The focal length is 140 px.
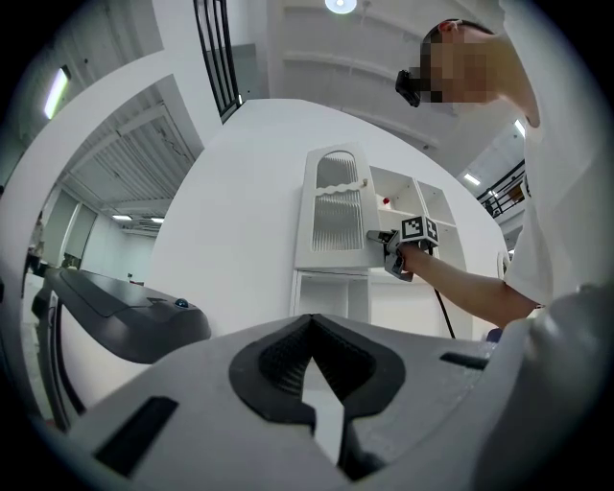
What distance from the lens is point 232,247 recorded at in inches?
30.45

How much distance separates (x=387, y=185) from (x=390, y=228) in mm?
317

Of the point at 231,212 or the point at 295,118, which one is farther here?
the point at 295,118

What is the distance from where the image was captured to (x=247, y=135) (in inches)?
46.52

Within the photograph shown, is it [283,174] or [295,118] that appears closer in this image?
[283,174]

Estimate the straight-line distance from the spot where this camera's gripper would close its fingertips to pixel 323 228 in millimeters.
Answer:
457

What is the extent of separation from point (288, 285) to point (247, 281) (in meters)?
0.215

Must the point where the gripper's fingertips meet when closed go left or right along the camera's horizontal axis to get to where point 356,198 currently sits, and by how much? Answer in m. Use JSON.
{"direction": "right", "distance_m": 0.176}

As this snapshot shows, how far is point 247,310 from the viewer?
26.14 inches

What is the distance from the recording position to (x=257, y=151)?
1089mm

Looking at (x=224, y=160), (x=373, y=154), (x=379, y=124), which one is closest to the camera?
(x=224, y=160)

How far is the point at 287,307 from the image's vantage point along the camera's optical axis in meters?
0.682

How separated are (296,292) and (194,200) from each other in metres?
1.008

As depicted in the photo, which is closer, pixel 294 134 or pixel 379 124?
pixel 294 134

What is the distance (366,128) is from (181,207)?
2.076 metres

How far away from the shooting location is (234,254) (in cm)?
76.1

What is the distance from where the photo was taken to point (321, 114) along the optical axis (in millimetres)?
1456

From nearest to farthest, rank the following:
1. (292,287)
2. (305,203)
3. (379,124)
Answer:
1. (292,287)
2. (305,203)
3. (379,124)

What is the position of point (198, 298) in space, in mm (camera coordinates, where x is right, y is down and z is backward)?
(-612, 304, -659)

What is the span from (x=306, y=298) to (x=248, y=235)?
0.481m

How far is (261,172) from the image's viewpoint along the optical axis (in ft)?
3.261

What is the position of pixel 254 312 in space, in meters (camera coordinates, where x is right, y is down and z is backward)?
(-0.272, 0.344, -0.664)

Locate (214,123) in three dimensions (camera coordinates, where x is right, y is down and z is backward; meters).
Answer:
(-1.005, -1.288, -1.111)

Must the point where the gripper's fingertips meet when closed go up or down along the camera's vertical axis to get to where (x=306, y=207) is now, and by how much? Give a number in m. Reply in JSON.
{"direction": "up", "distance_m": 0.204}

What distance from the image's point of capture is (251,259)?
29.86 inches

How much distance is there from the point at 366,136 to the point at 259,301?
1.861 meters

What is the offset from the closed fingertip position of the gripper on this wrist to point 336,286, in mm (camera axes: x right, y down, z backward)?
(134, 167, -618)
